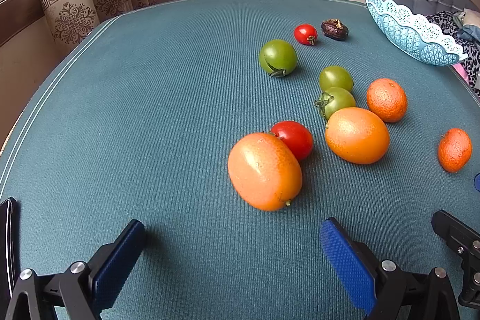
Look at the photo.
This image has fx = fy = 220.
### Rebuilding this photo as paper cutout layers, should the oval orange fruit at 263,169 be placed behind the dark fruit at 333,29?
No.

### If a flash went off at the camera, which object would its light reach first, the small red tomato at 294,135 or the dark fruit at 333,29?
The small red tomato.

